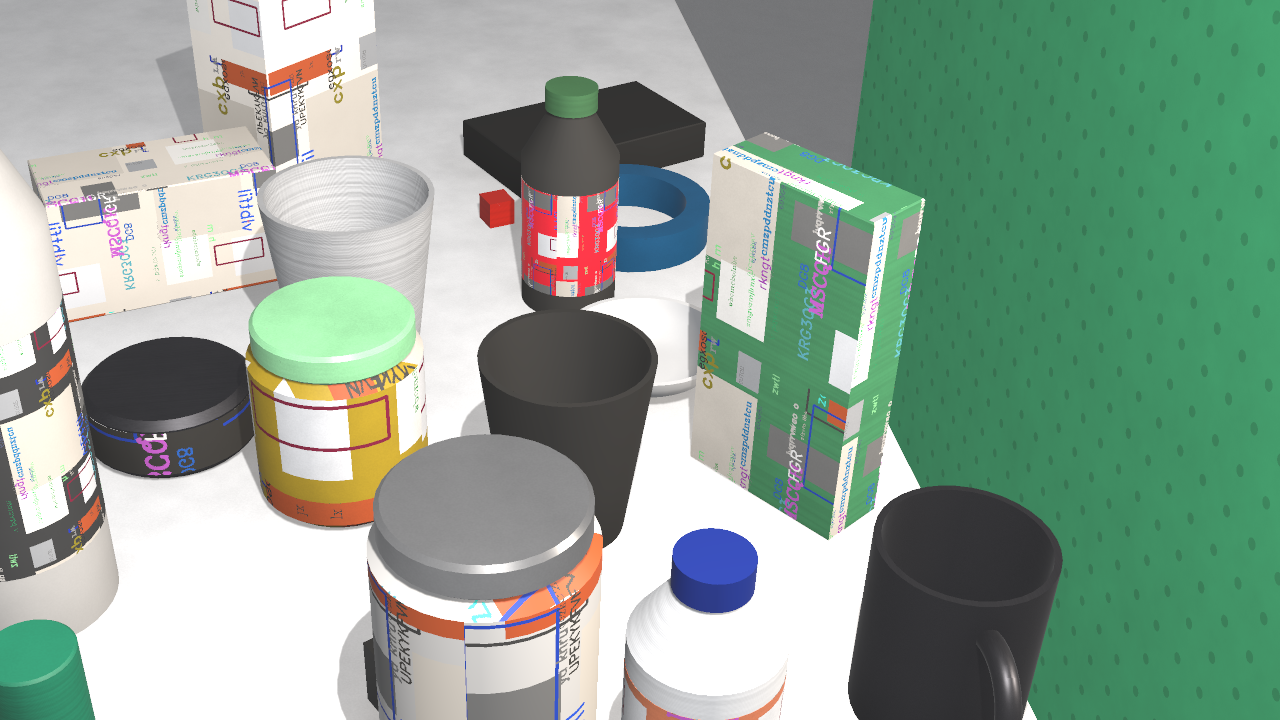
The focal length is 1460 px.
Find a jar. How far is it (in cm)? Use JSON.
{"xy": [334, 395], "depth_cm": 65.6}
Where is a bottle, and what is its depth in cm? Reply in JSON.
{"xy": [706, 638], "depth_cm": 50.5}
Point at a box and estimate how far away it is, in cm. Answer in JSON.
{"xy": [801, 328], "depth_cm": 66.8}
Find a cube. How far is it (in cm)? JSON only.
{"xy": [496, 208], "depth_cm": 95.8}
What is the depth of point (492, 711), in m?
0.50
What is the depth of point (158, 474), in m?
0.72
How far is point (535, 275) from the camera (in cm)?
86.4
